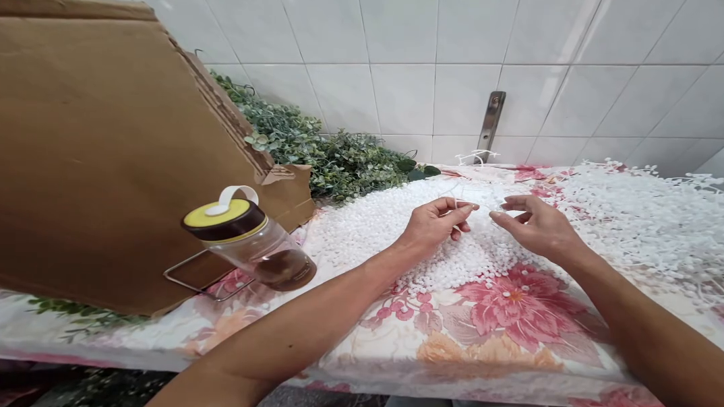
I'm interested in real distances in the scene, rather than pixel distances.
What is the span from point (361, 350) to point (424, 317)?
8.9cm

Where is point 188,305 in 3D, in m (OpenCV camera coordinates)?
(-0.239, 0.199, 0.389)

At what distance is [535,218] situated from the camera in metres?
0.241

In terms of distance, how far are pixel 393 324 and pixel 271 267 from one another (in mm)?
210

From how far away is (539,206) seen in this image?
24.7 cm

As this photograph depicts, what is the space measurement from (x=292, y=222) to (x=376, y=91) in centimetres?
45.0

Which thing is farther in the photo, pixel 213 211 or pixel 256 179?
pixel 256 179

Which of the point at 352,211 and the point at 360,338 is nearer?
the point at 360,338

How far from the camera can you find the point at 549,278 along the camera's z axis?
263 mm

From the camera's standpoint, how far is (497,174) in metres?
0.535

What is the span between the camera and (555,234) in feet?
0.688

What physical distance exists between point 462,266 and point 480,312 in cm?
8.4

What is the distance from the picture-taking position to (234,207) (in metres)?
0.280

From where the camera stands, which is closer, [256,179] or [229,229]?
[229,229]

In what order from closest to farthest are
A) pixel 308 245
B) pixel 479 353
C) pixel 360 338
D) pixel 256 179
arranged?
pixel 479 353 → pixel 360 338 → pixel 256 179 → pixel 308 245

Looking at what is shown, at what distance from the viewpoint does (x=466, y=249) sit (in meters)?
0.323

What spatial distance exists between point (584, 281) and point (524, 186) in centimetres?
39.0

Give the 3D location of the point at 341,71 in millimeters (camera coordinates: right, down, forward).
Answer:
(-31, -393, 552)

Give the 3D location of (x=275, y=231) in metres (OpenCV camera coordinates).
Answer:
(-0.096, 0.047, 0.301)

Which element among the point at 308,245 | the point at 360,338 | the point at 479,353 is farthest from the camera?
the point at 308,245

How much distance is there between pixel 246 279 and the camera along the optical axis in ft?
1.330

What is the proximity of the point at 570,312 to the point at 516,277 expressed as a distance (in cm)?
8.5

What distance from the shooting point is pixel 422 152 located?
2.097 feet
